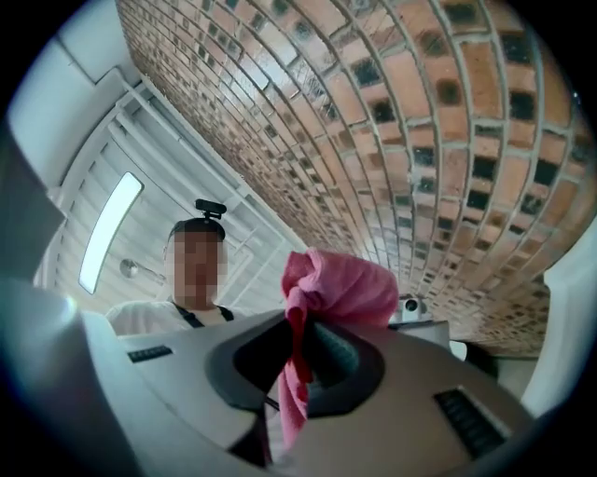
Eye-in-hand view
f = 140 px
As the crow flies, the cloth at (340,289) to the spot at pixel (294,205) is 83.1cm.
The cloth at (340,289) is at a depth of 10.0cm.
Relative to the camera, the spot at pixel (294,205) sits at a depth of 89.3cm.
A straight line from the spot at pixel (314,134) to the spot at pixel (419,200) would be 32.7cm long.
